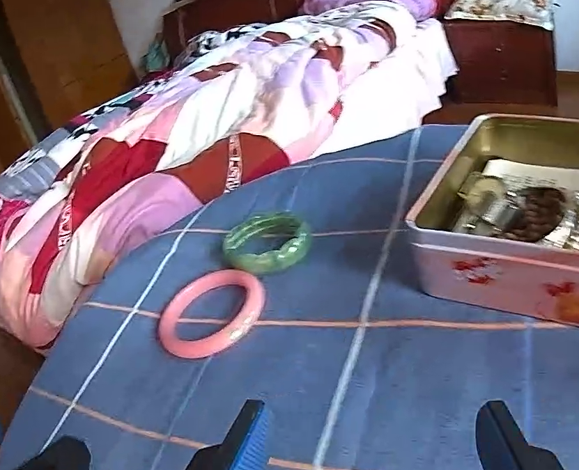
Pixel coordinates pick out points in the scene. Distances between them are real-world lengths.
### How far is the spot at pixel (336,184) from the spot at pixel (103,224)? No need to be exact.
46 centimeters

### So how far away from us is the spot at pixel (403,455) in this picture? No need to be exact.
16 centimeters

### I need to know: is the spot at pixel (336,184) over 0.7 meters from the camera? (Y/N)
N

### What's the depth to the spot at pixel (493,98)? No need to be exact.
186 centimeters

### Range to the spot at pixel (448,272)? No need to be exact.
21 centimeters

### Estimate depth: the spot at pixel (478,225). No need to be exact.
23 centimeters

